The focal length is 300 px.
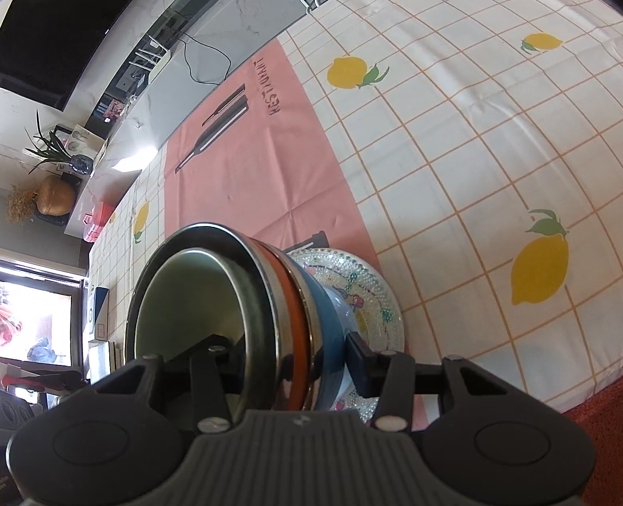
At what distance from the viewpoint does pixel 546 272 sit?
0.15 metres

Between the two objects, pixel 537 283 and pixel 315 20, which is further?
pixel 315 20

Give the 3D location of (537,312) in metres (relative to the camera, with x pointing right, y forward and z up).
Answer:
(0.141, 0.147, -0.035)

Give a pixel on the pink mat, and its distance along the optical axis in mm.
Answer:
(260,168), 323 mm

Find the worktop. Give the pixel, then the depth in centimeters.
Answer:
[470,156], 19.5 centimeters

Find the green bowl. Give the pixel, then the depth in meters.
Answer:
(187, 301), 0.143 meters

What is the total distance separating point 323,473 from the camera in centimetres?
4.1

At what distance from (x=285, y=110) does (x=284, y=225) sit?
0.484 ft

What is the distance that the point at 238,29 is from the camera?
42.64 inches

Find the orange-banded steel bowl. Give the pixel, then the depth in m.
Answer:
(298, 317), 0.109 m

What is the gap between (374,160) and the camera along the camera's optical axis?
0.24m

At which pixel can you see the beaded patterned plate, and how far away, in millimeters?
(369, 301), 202 millimeters

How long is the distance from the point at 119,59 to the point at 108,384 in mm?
1853

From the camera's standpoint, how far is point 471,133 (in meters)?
0.20

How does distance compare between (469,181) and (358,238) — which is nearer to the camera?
(469,181)

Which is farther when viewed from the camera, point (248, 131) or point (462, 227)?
point (248, 131)

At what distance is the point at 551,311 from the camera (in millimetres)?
141

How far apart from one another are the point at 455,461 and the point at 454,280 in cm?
16.0

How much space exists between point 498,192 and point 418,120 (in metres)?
0.09

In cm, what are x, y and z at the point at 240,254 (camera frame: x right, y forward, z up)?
(-2.8, 11.7, 0.0)

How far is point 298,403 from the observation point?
0.325 feet

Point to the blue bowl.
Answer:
(331,337)

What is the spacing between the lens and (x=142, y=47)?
3.717 feet
